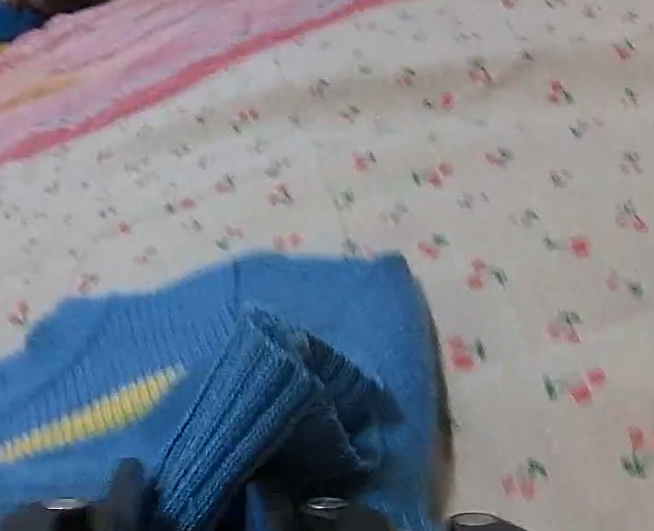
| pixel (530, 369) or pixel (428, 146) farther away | Pixel (428, 146). |
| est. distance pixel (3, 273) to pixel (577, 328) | 13 in. |
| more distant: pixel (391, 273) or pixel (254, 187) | Pixel (254, 187). |
